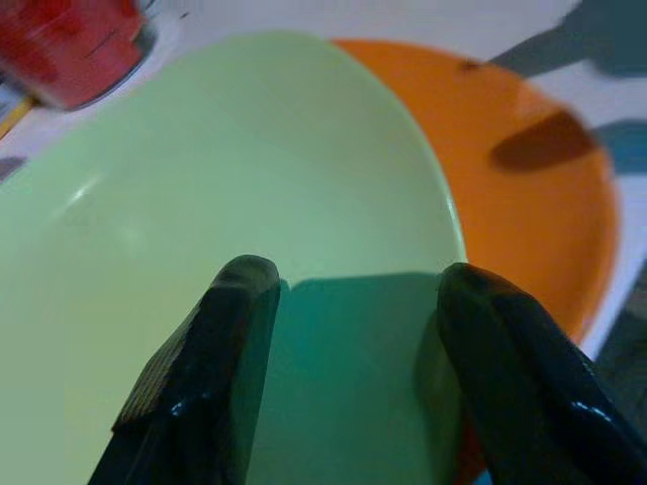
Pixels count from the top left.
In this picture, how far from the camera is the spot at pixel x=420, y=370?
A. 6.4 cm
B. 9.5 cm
B
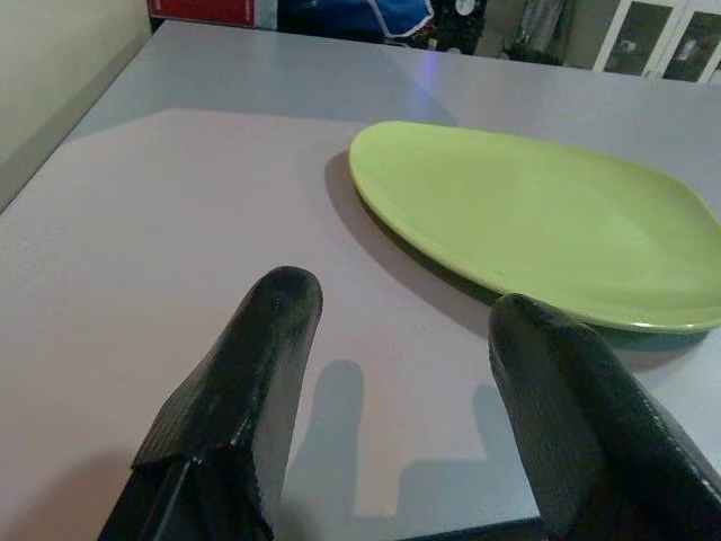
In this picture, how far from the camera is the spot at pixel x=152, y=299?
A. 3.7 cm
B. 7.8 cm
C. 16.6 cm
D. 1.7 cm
C
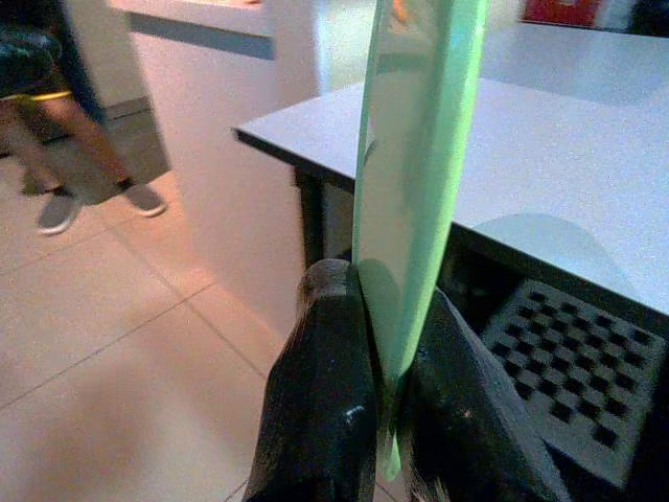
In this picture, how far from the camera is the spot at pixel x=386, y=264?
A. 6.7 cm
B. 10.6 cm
A
